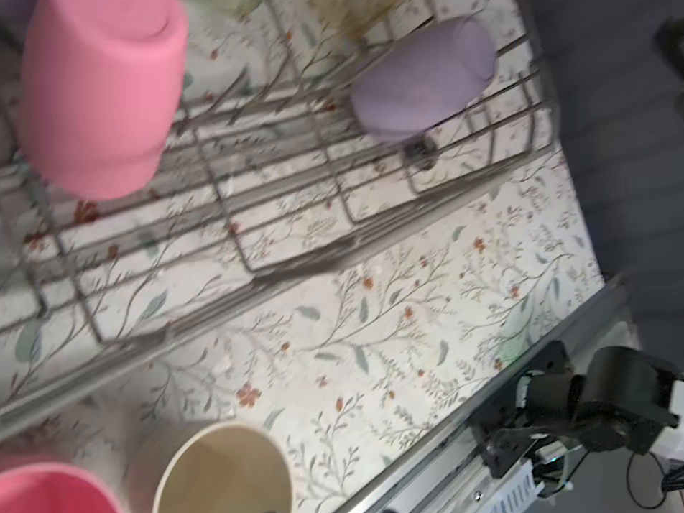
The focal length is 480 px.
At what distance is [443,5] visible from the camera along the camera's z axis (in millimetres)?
608

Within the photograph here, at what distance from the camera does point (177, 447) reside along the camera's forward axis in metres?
0.233

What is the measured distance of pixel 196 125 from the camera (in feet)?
1.228

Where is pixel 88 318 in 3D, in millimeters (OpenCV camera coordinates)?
(-164, 38, 306)

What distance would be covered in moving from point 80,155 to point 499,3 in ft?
2.098

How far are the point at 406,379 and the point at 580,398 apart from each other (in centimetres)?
18.1

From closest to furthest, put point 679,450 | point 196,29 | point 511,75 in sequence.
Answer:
point 196,29
point 679,450
point 511,75

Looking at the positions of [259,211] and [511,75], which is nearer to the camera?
[259,211]

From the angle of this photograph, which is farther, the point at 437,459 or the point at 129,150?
the point at 437,459

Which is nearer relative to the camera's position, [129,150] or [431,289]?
[129,150]

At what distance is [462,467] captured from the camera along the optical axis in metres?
0.490

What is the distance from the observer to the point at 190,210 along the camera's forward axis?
0.363m

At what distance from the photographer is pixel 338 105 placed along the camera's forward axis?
47.3 cm

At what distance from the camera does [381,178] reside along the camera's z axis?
0.449 m

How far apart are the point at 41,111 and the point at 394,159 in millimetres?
343

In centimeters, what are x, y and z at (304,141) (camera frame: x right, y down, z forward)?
(-3.5, -9.8, 44.2)

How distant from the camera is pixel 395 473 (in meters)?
0.439

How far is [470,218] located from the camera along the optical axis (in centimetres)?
57.0

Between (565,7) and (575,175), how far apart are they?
9.07 inches

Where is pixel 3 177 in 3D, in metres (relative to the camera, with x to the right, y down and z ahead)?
(-0.210, -0.046, 0.292)

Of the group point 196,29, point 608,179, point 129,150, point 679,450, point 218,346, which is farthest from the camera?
point 608,179

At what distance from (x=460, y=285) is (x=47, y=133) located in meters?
0.421

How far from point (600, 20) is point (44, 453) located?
791mm
